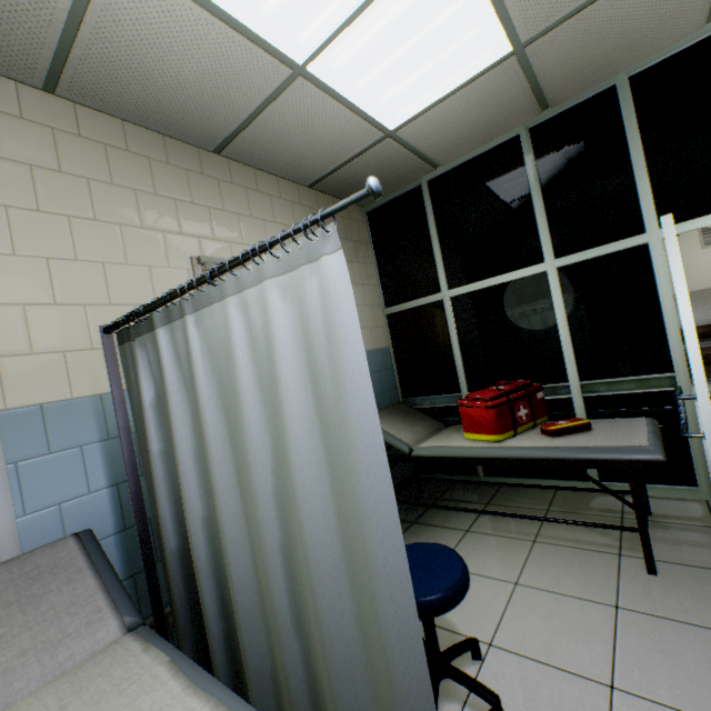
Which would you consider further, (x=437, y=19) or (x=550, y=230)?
(x=550, y=230)

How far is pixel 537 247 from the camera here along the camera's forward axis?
320 centimetres

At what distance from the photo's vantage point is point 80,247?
198cm

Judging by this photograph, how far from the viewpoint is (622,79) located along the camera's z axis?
2.70 meters

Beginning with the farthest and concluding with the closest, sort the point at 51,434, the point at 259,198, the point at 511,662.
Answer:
the point at 259,198
the point at 51,434
the point at 511,662

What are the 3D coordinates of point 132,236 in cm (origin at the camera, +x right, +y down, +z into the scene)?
(-138, -74, 221)

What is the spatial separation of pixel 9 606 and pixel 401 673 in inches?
55.4

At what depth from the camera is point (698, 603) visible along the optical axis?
1.78 m

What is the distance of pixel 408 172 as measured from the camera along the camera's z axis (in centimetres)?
361

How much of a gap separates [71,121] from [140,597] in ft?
8.89

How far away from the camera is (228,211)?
2.78m

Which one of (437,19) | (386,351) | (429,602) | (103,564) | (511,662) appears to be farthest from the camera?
(386,351)

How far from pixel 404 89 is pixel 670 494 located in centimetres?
364

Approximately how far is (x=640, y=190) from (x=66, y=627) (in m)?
4.14

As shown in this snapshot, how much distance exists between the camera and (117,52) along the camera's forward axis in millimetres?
1812

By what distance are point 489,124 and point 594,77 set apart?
768mm

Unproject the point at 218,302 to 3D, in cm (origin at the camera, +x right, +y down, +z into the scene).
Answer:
(-46, -18, 119)

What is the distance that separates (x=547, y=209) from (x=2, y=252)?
375 cm

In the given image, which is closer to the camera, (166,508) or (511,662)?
(166,508)

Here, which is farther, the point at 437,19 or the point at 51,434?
the point at 437,19

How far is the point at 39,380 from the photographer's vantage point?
1.76 m

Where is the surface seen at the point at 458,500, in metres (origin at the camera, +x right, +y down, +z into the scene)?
(1.00, 1.41, 3.45)

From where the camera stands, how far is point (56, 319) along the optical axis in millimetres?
1851
